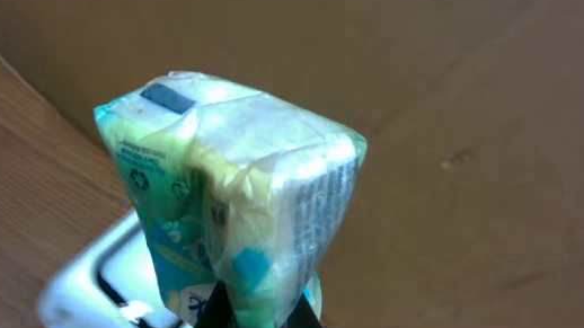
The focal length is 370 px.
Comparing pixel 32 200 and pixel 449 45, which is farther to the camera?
pixel 32 200

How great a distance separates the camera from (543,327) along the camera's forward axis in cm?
27.4

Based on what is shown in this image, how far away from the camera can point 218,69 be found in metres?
0.267

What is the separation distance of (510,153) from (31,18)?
40.6cm

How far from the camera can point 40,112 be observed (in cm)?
33.9

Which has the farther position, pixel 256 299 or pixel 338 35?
pixel 338 35

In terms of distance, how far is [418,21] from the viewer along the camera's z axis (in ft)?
0.642

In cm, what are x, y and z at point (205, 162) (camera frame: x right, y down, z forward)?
(-1.6, 0.0, 6.6)

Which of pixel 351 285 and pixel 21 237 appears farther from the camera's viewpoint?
pixel 351 285

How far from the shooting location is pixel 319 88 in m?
0.241

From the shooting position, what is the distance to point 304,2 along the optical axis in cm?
21.4

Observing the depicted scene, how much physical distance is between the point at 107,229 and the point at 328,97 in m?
0.223

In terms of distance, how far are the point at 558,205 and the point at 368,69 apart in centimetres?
13.6

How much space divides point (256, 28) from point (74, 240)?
225 mm

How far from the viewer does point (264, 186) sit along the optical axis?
0.200 ft

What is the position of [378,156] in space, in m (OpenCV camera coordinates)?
(0.058, -0.005, 0.251)

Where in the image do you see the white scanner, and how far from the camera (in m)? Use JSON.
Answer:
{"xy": [93, 292], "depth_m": 0.222}

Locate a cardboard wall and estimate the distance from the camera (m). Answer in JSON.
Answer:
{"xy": [386, 56], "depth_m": 0.213}

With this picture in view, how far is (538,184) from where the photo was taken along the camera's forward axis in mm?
218
